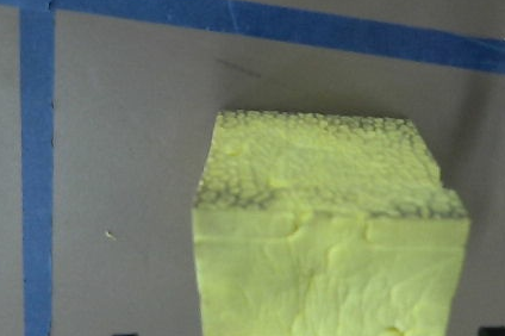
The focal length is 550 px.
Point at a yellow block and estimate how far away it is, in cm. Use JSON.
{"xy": [331, 269], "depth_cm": 11.9}
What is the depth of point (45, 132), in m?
0.173
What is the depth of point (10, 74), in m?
0.166
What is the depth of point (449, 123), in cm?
17.0
